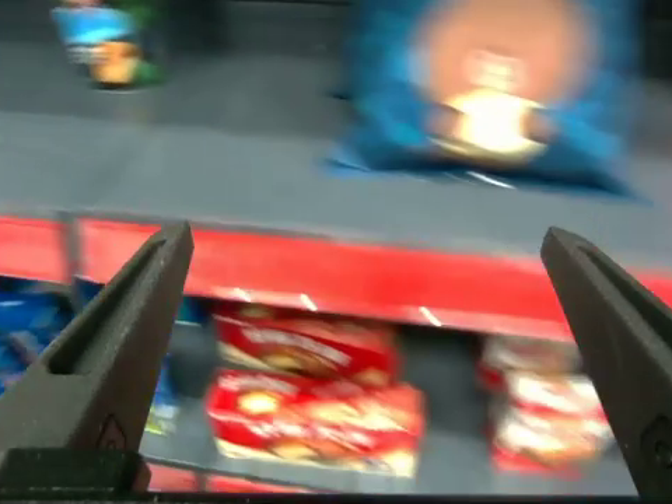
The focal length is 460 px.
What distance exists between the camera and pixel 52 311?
1.991 feet

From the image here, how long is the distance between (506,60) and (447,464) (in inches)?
19.35

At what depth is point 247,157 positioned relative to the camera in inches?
13.53

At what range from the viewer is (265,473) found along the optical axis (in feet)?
1.843

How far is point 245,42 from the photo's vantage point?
0.489 metres

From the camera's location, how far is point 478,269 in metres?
0.280

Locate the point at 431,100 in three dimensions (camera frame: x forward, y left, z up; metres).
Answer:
(0.280, -0.059, 0.094)

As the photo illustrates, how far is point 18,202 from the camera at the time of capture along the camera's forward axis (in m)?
0.300

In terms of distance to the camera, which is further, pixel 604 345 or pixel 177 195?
pixel 177 195

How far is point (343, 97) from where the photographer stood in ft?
1.372

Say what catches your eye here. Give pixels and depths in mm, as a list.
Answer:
- blue bear-printed snack bag (487,84): 273 mm

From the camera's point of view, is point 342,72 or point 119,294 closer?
point 119,294

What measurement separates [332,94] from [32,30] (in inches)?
14.30

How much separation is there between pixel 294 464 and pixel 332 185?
0.406m

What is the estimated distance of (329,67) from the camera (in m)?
0.474

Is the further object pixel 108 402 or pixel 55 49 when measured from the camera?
pixel 55 49

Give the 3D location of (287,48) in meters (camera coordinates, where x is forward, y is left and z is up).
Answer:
(0.487, 0.052, 0.219)

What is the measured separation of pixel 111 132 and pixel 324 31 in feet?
0.781
